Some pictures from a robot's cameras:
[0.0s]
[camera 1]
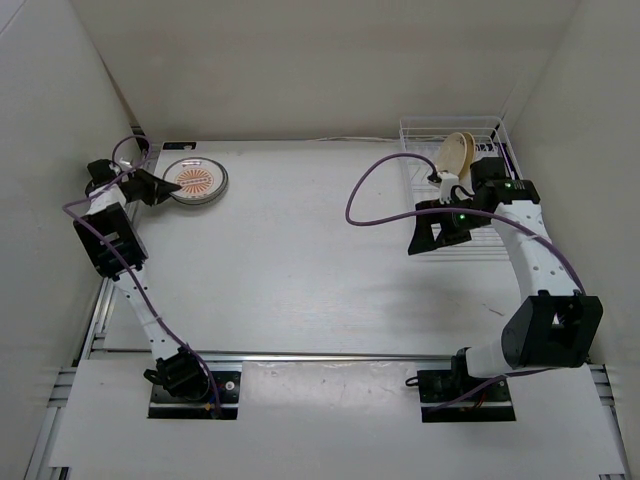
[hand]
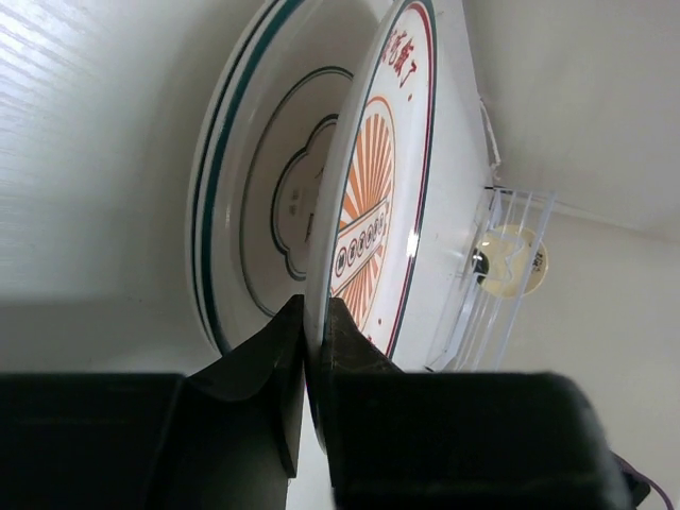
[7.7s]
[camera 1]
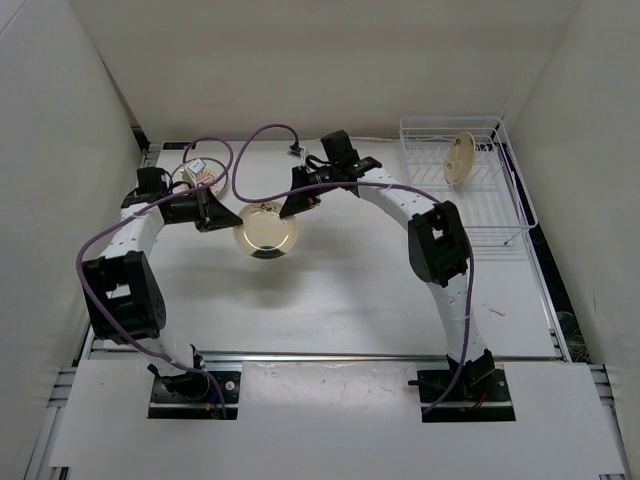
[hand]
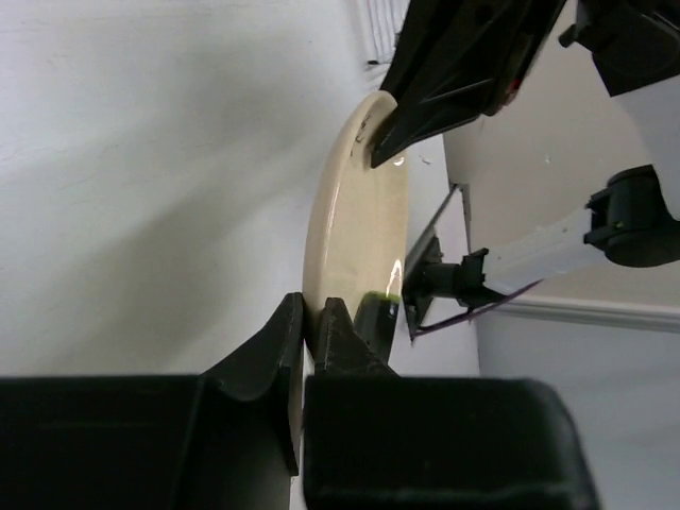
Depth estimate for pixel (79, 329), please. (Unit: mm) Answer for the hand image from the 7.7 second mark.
246

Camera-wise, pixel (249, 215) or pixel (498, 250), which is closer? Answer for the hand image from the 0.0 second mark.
pixel (249, 215)

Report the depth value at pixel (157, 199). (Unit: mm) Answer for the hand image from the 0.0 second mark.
129

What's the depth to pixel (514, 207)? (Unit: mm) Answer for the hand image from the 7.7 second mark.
938

